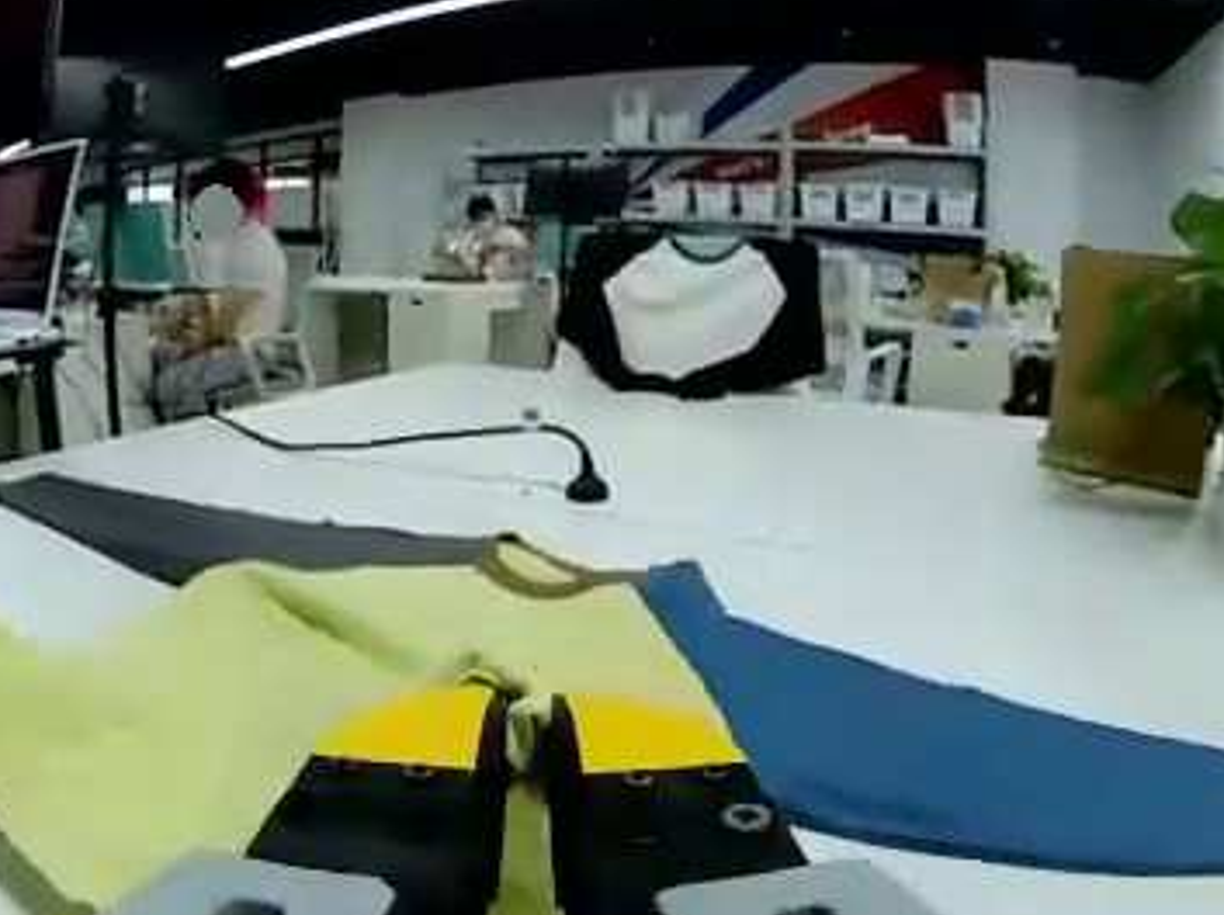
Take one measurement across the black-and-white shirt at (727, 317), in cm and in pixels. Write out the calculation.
Physical span ~ 45.2 cm
Endpoints: (564, 307), (820, 323)
Apparent span = sqrt((820 - 564)**2 + (323 - 307)**2) = 256 px
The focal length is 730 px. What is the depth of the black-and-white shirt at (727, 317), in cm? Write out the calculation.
Depth = focal length * physical span / apparent span = 730 * 45.2 / 256 = 128.9 cm
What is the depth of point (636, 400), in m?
1.07
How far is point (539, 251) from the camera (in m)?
4.72
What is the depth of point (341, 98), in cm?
681.5
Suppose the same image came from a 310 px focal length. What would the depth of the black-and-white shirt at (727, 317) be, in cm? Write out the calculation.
Depth = focal length * physical span / apparent span = 310 * 45.2 / 256 = 54.7 cm
